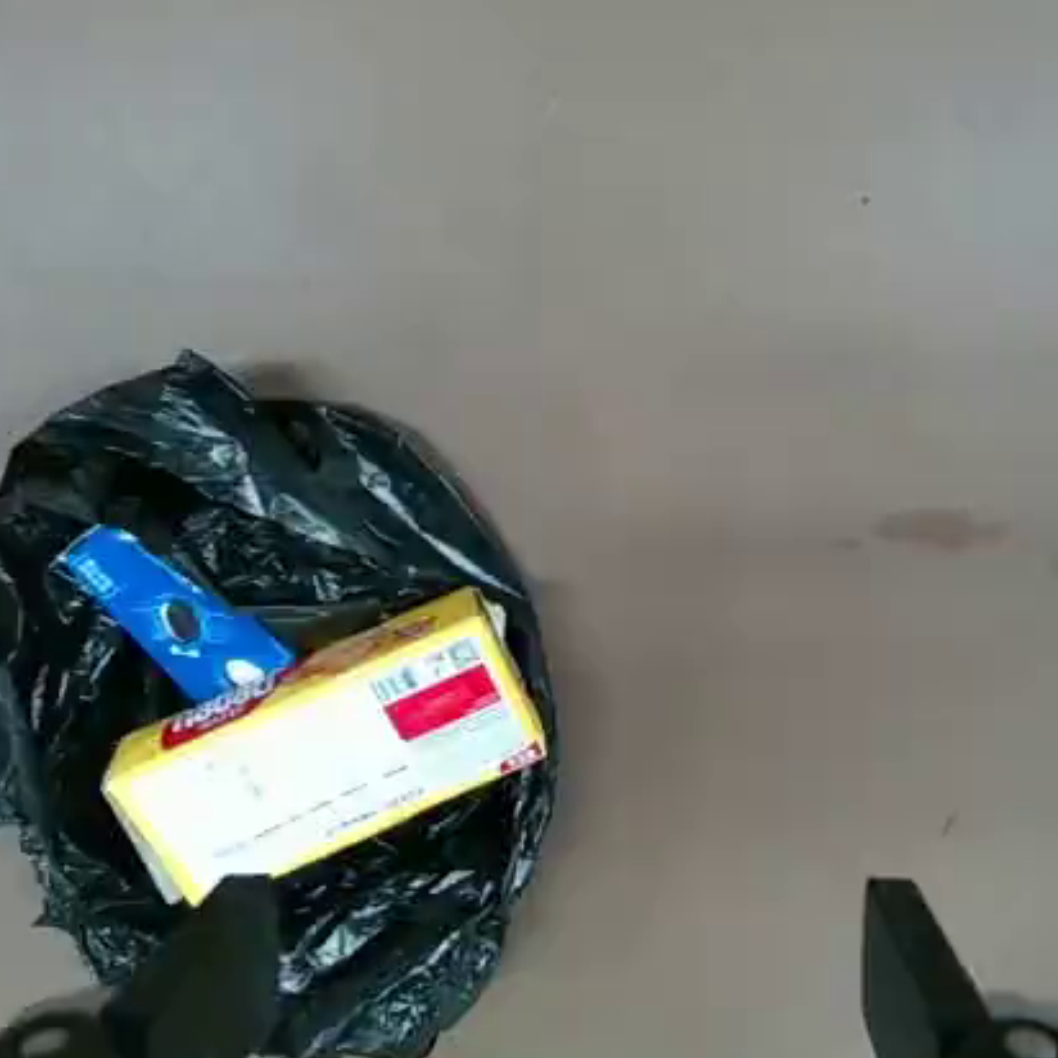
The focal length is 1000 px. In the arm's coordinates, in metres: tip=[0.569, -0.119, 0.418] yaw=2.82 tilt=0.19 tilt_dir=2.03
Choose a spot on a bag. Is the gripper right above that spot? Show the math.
Bag: at (73, 530)
Spot straight below the gripper: (524, 466)
Gap right in the picture ≈ -0.225 m
Gap up in the picture ≈ -0.017 m
Picture right, in the arm's axes = (cos(yaw), sin(yaw)) = (cos(2.82), sin(2.82)) = (-0.949, 0.316)
Picture up, in the arm's axes = (-sin(yaw), cos(yaw)) = (-0.316, -0.949)
Move = gap right * picture right + gap up * picture up = -0.225 * (-0.949, 0.316) + (-0.017) * (-0.316, -0.949) = (0.219, -0.055) m
Goal = tip + move = (0.569, -0.119) + (0.219, -0.055) = (0.788, -0.174) m
Distance to move = sqrt(0.219^2 + (-0.055)^2) = 0.226 m
Lined up (within 0.02 m)? 0.226 >= 0.02, so no
